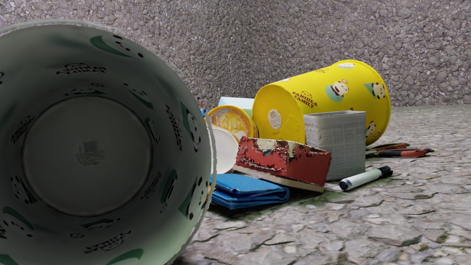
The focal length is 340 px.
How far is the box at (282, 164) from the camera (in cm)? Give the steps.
Edges: (238, 151), (327, 173)
Actual size ≈ 15.5 cm
Size in the image = √((327 − 238)² + (173 − 151)²) = 92 px
Distance = focal length × actual size / size in the image = 340 × 15.5 / 92 = 57.3 cm
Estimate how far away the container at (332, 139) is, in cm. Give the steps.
Edges: (333, 111), (333, 180)
Actual size ≈ 12.4 cm
Size in the image = 180 − 111 = 69 px
Distance = focal length × actual size / size in the image = 340 × 12.4 / 69 = 61.1 cm
